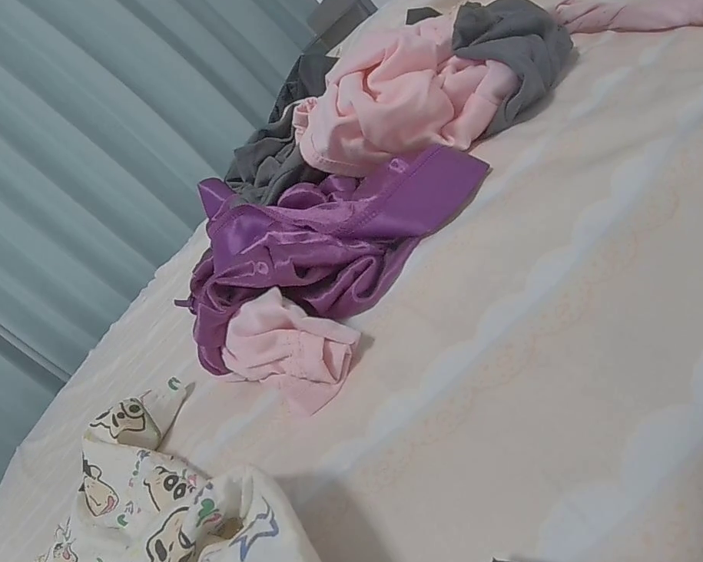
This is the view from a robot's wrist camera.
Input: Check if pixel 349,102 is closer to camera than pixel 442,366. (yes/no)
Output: No.
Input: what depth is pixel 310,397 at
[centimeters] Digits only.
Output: 18.9
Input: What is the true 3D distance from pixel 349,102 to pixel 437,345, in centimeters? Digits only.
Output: 18.1
